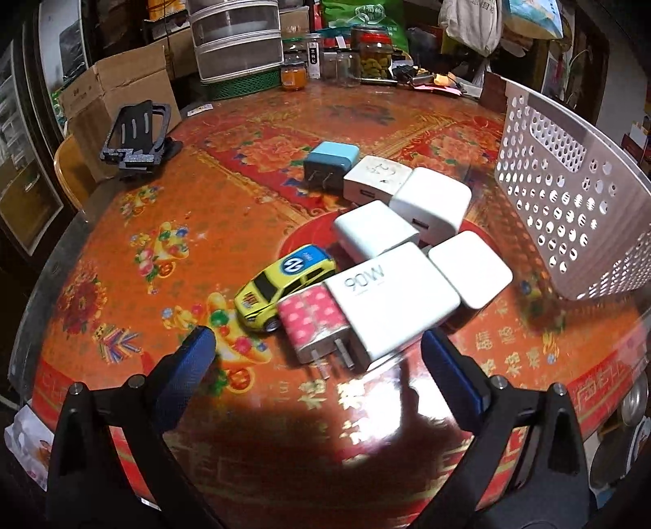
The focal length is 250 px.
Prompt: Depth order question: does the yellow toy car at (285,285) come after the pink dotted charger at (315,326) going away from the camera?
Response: Yep.

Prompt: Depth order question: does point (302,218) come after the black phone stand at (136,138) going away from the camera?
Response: Nope.

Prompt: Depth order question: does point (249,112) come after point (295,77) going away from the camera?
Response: Nope.

